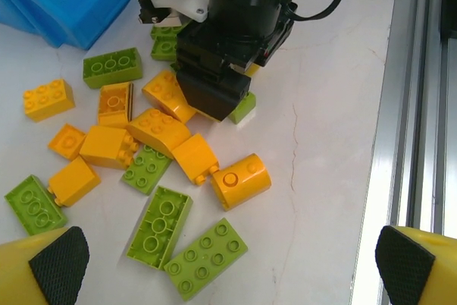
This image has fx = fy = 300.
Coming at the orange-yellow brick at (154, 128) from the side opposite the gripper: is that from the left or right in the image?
Left.
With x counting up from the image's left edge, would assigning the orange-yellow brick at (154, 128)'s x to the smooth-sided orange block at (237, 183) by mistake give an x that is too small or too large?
Too small.
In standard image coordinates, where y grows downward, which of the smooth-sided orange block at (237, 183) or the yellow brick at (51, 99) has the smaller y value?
The yellow brick.
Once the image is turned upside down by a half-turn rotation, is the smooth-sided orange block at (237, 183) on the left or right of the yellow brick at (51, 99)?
Left.
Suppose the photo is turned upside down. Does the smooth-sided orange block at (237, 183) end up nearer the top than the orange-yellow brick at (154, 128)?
Yes.
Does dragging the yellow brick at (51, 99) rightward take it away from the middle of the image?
No.
